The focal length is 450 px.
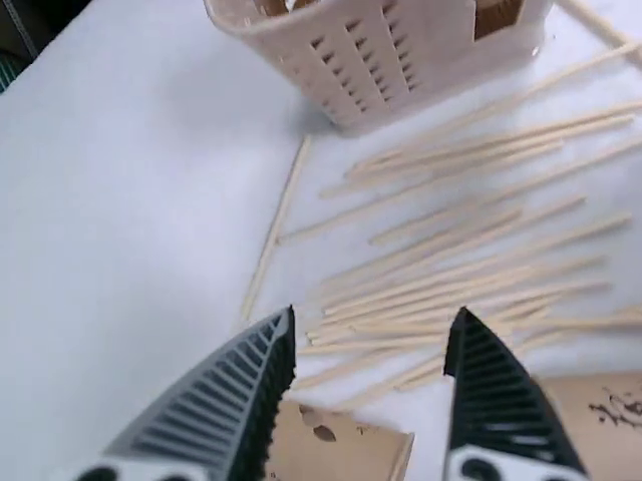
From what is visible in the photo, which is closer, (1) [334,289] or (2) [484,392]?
(2) [484,392]

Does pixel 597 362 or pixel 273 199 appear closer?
pixel 597 362

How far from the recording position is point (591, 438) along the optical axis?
0.202 metres

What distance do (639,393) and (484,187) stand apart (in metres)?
0.137

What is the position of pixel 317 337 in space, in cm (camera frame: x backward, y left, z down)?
(-31.5, 0.3, 6.6)

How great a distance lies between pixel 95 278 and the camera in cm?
38.0

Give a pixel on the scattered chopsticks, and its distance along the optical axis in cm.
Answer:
[479,238], 28.6 cm

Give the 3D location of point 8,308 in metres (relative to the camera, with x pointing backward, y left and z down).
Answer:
(-0.411, 0.284, 0.060)

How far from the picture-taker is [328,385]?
31.3cm

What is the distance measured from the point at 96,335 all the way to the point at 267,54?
0.960 feet

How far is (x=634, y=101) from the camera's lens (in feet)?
0.858

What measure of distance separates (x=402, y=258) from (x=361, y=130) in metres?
0.092

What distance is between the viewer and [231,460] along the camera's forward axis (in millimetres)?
79

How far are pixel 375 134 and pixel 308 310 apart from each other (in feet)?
0.427

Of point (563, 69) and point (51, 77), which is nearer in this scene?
point (563, 69)

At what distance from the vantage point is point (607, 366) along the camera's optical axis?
26.2cm

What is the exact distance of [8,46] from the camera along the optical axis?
1027 millimetres

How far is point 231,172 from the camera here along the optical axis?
343 millimetres
